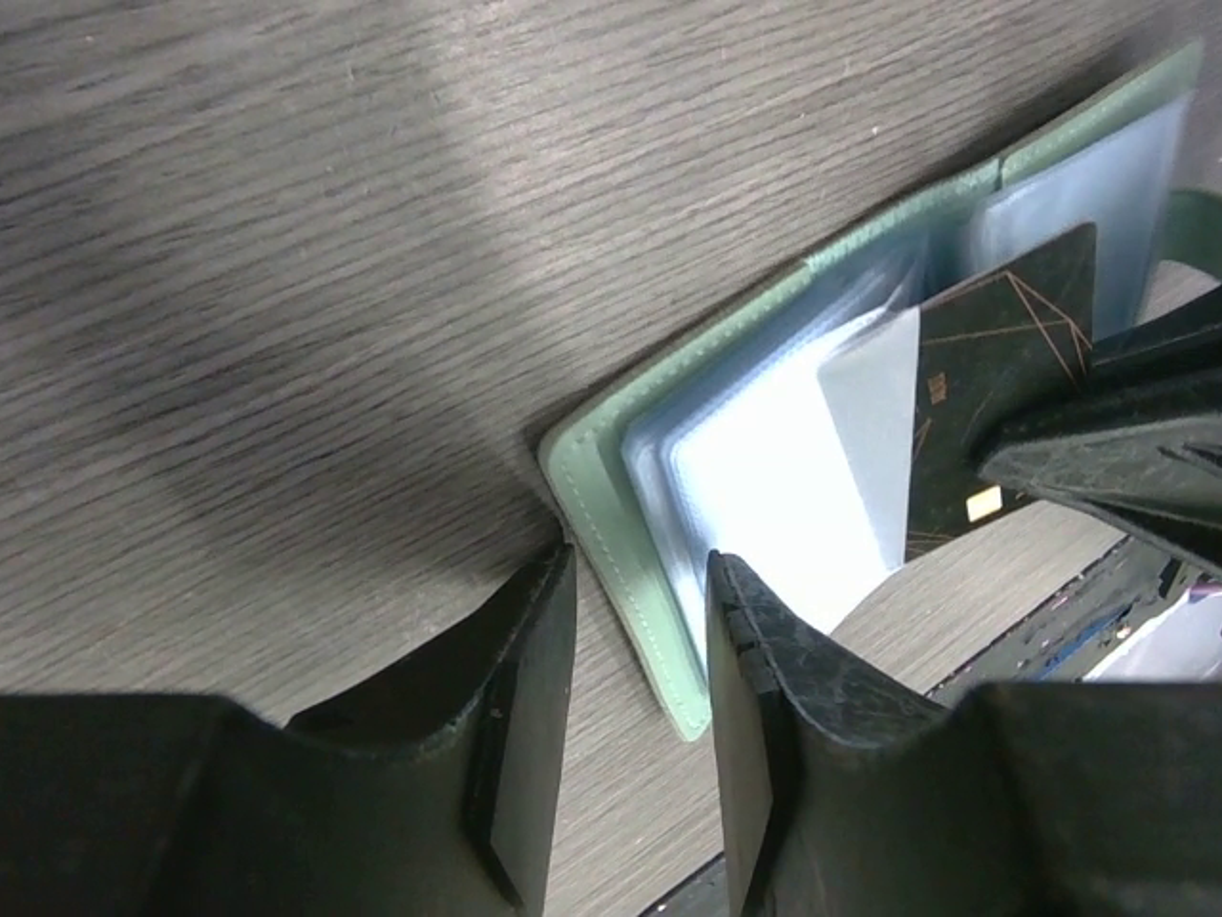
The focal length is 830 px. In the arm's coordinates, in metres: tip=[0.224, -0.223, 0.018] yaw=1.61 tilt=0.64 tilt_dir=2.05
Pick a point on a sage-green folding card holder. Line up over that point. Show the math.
Sage-green folding card holder: at (585, 469)
Where the gripper would land: (627, 558)
Error right in the image ≈ -0.007 m
Error up in the image ≈ 0.021 m
Image right, in the arm's axes = (cos(yaw), sin(yaw)) = (cos(1.61), sin(1.61)) = (-0.039, 0.999)
Image up, in the arm's axes = (-sin(yaw), cos(yaw)) = (-0.999, -0.039)
Move = error right × image right + error up × image up = -0.007 × (-0.039, 0.999) + 0.021 × (-0.999, -0.039) = (-0.021, -0.008) m
Goal = tip + move = (0.224, -0.223) + (-0.021, -0.008) = (0.203, -0.231) m
Length of the move = √((-0.021)² + (-0.008)²) = 0.022 m
Lined up already (within 0.02 m)? 0.022 ≥ 0.02, so no
